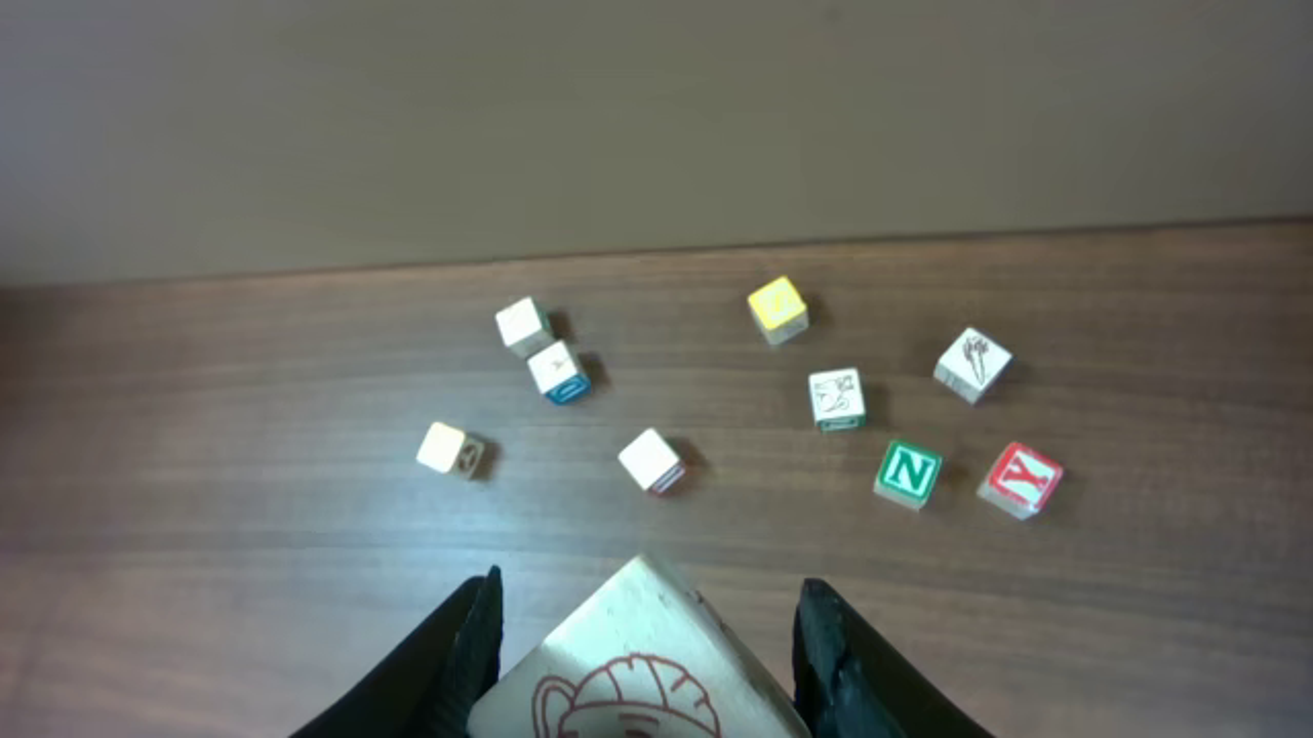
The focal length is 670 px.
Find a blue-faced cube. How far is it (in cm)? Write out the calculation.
Pixel: (554, 365)
Edge pixels: (544, 348), (572, 401)
Size in pixels = √((572 − 544)² + (401 − 348)²) = 60 px
Real size ≈ 4.4 cm
Distance from the camera = focal length × real size / size in pixels = 670 × 4.4 / 60 = 49.1 cm
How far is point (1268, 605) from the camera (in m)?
0.348
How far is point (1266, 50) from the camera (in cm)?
30.0
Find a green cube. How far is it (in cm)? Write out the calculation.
Pixel: (909, 470)
Edge pixels: (897, 500), (918, 447)
Size in pixels = √((918 − 897)² + (500 − 447)²) = 57 px
Real size ≈ 3.4 cm
Distance from the camera = focal length × real size / size in pixels = 670 × 3.4 / 57 = 40.0 cm
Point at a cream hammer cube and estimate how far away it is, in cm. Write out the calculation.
Pixel: (973, 361)
Edge pixels: (953, 390), (990, 338)
Size in pixels = √((990 − 953)² + (390 − 338)²) = 64 px
Real size ≈ 3.8 cm
Distance from the camera = focal length × real size / size in pixels = 670 × 3.8 / 64 = 39.8 cm
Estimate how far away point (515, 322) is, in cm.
49.7
